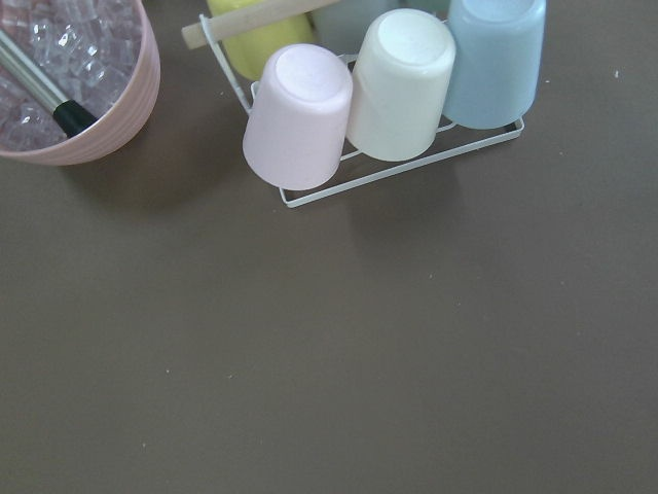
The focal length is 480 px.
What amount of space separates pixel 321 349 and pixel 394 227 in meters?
0.13

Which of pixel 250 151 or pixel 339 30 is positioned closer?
pixel 250 151

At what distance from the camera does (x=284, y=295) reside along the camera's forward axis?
43.1 centimetres

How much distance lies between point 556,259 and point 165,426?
369mm

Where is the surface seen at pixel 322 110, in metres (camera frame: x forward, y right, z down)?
(0.294, -0.004, -0.086)

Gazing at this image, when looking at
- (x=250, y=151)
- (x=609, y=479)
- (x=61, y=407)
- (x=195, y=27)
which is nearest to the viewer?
(x=195, y=27)

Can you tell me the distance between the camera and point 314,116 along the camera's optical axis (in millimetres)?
296

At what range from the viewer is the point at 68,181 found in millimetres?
481

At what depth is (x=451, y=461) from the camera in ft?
1.27

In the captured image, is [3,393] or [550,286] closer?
[550,286]

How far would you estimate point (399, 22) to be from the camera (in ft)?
0.98

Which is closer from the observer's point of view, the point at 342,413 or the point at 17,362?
the point at 342,413

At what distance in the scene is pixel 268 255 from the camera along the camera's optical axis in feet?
1.45

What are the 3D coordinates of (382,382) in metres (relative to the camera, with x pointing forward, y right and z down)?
(0.405, 0.045, 0.112)

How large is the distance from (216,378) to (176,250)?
0.409 feet

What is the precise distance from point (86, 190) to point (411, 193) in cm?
31.9

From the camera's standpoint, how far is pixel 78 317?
44.9 cm

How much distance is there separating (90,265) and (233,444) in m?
0.22

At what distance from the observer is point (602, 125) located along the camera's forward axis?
0.43 m

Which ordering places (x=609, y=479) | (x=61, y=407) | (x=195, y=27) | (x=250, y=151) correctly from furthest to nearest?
1. (x=61, y=407)
2. (x=609, y=479)
3. (x=250, y=151)
4. (x=195, y=27)

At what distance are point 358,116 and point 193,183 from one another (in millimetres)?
203

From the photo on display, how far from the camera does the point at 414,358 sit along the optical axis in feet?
1.33

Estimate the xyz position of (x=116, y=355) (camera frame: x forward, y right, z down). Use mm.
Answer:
(437, -194, 97)
